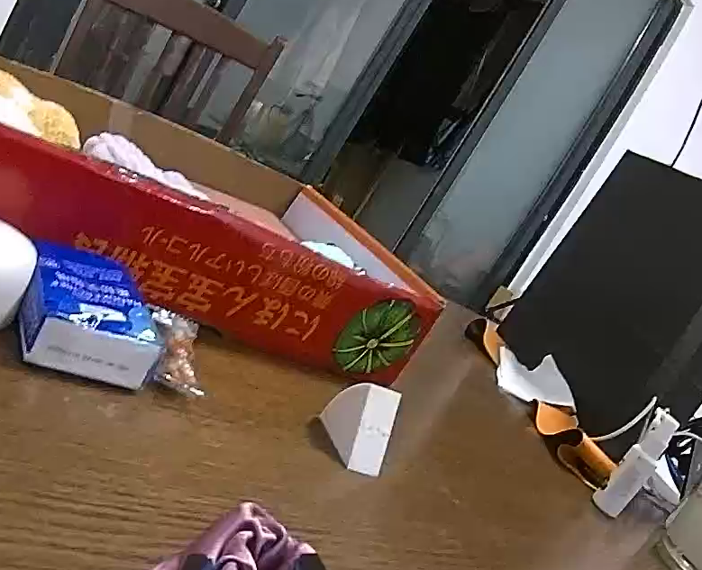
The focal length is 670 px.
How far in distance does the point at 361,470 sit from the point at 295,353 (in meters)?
0.10

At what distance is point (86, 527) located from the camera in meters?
0.18

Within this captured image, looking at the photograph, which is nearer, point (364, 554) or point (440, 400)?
point (364, 554)

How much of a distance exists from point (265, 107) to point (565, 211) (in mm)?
1489

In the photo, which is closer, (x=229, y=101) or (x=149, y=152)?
(x=149, y=152)

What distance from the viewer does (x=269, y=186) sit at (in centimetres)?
60.4

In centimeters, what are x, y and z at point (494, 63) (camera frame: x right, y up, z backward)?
(63.1, 97.0, -277.5)

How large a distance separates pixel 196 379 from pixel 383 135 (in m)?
2.71

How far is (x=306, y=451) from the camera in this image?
31.3cm

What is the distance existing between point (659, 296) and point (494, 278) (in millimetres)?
2381

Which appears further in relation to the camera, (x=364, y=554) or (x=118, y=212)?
(x=118, y=212)

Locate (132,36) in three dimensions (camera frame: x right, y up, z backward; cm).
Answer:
(-50.1, 62.3, -150.5)

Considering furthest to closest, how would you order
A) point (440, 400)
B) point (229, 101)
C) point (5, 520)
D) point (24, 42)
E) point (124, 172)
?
point (229, 101) > point (24, 42) > point (440, 400) > point (124, 172) > point (5, 520)

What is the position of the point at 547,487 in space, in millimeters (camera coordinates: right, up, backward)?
(154, -148, -484)

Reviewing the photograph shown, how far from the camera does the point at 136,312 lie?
0.28 m

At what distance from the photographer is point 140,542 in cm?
19.3

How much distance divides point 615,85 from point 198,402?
3.06 metres

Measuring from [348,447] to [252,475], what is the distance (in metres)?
0.07

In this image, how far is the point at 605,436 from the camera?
0.65 m

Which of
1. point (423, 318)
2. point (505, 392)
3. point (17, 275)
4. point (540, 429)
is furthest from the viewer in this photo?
point (505, 392)

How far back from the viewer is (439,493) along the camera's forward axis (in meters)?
0.36

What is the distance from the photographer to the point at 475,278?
3.07 meters

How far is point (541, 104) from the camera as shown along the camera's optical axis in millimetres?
2741
